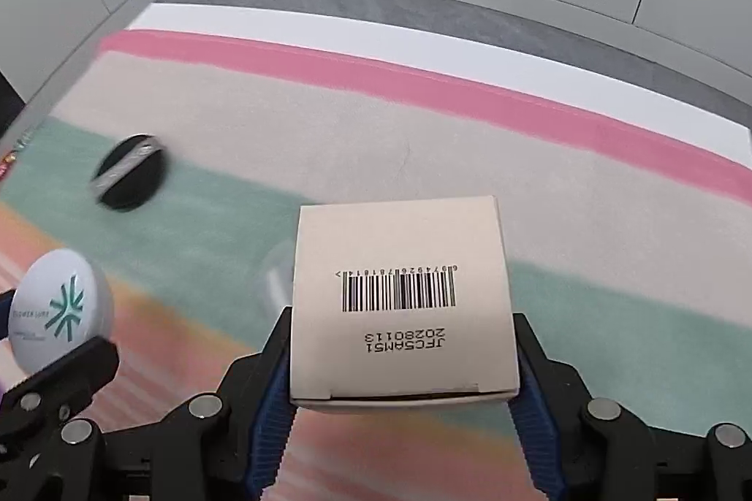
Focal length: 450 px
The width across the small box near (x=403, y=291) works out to 5 cm.
